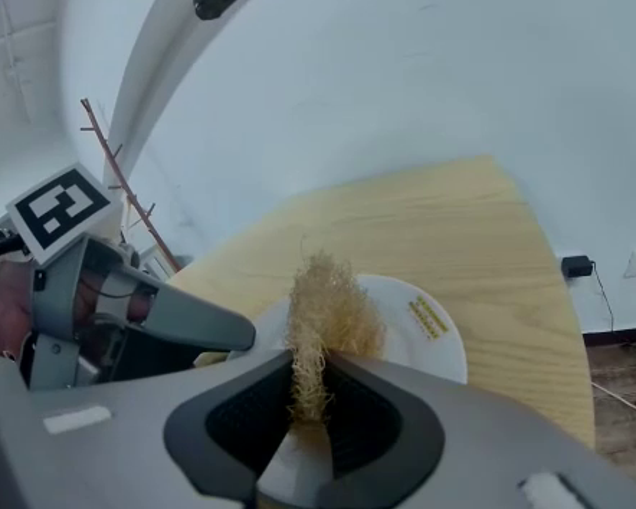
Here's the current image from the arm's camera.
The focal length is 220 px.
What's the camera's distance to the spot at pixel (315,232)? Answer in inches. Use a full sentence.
The spot at pixel (315,232) sits 13.3 in from the camera.

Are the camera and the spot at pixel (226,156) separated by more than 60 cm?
yes

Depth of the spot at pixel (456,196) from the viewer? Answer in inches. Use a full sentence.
From the lens, the spot at pixel (456,196) is about 10.4 in away.

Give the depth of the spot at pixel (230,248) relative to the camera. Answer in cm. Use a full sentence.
The spot at pixel (230,248) has a depth from the camera of 44.7 cm.

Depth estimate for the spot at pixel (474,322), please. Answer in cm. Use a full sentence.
Seen from the camera, the spot at pixel (474,322) lies at a depth of 11.9 cm.

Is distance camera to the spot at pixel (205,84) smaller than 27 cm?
no

